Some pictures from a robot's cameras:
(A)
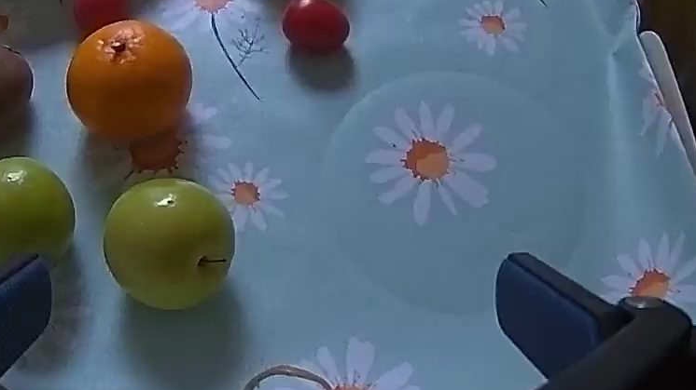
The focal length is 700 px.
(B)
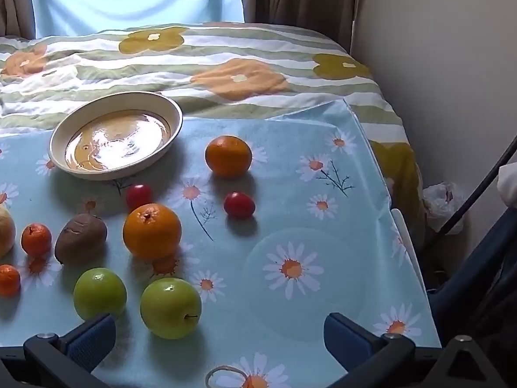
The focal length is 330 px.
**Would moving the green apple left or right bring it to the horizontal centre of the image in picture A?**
right

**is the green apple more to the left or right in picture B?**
left

